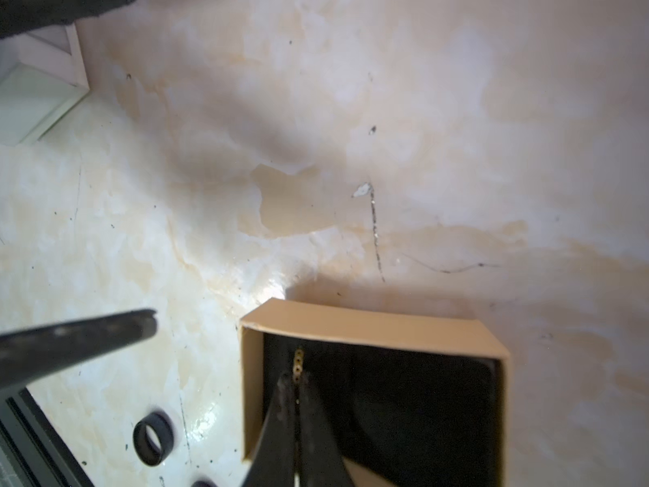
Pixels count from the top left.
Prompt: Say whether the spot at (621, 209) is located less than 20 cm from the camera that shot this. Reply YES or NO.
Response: YES

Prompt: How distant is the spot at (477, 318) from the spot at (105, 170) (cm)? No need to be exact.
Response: roughly 20 cm

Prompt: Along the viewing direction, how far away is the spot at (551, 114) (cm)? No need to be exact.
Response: About 9 cm from the camera.

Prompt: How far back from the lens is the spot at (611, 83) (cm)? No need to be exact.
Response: Looks like 9 cm.

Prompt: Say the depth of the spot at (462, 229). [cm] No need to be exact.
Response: The camera is 10 cm from the spot at (462, 229).

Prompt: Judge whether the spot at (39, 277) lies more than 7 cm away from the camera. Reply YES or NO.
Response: YES

